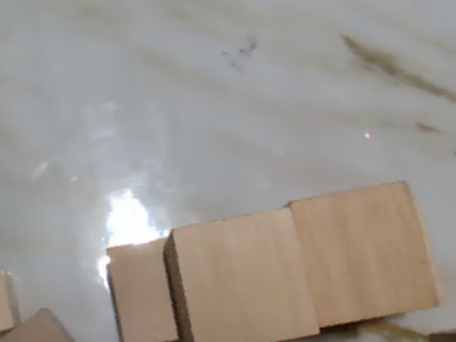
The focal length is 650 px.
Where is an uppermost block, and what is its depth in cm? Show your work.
Location: (372, 274)
Endpoints: (351, 191), (382, 315)
Size in pixels = sqrt((382 - 351)^2 + (315 - 191)^2) = 128 px
Actual size: about 4.9 cm
Depth = focal length * actual size / size in pixels = 650 * 4.9 / 128 = 24.9 cm
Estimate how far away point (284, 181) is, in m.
0.36
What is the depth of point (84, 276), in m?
0.35
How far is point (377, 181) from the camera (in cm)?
35.9
